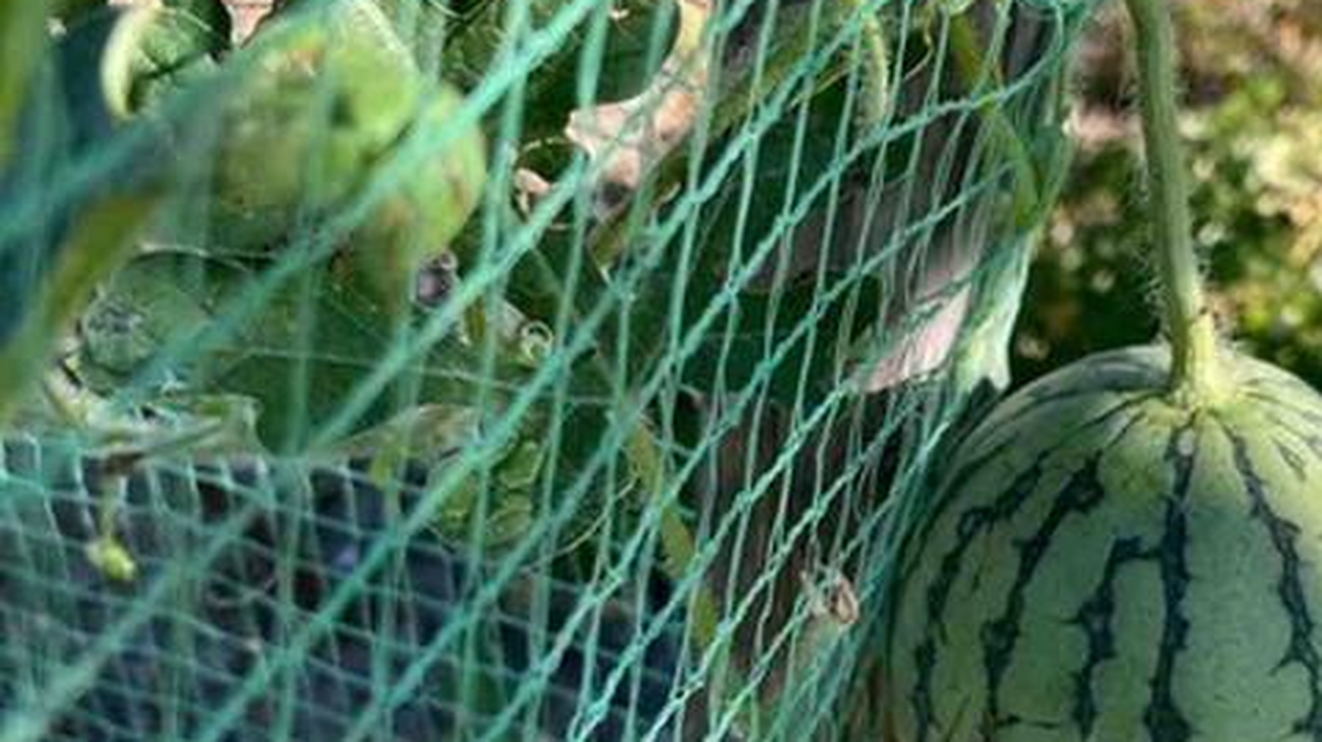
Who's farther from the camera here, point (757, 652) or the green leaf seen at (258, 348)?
point (757, 652)
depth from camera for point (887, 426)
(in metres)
around 0.846 m
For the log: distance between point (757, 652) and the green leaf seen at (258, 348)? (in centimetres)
around 23.0 cm
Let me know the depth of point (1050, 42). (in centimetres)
around 86.8 cm
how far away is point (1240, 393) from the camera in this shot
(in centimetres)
around 84.7 cm
